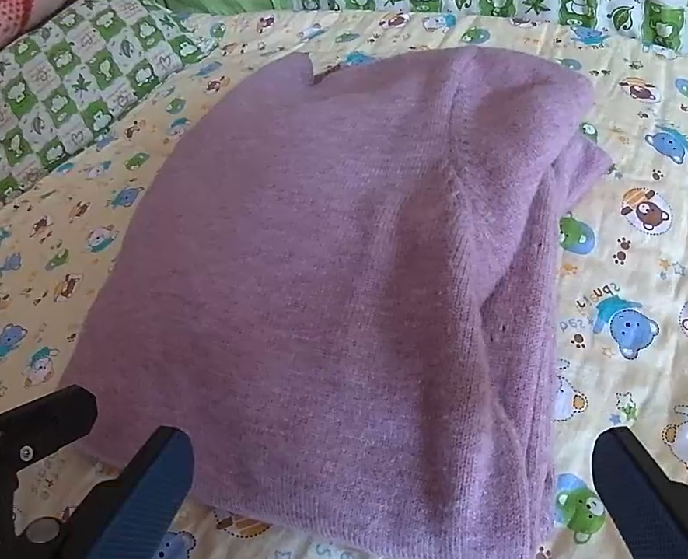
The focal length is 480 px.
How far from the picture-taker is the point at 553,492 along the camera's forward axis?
0.153m

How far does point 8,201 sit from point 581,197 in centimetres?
59.3

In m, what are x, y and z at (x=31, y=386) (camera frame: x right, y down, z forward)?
(-0.203, 0.066, 0.254)

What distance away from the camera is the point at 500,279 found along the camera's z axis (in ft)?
0.528

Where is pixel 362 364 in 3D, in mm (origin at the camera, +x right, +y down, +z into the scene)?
(6, 27, 149)

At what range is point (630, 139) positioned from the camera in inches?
10.01

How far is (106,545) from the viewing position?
0.064 metres

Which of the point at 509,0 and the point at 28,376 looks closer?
the point at 28,376

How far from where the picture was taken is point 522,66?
0.734ft

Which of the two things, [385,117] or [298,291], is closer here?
[298,291]

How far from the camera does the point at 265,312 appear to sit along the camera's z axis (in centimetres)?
16.8

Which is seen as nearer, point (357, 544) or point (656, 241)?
point (357, 544)

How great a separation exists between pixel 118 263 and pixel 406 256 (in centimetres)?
15.2

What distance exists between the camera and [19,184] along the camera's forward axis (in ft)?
1.554

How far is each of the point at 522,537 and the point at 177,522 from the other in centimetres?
14.2

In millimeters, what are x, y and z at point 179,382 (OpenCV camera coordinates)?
(-63, 38, 171)

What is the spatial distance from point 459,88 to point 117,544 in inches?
9.18

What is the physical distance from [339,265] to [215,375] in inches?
2.33

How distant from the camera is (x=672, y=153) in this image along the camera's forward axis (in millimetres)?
241

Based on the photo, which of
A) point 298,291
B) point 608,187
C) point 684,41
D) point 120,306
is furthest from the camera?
point 684,41

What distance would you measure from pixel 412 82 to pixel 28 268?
0.355 metres

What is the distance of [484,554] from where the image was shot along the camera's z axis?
0.368 feet

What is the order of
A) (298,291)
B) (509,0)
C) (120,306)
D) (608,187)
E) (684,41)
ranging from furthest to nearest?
1. (509,0)
2. (684,41)
3. (608,187)
4. (120,306)
5. (298,291)
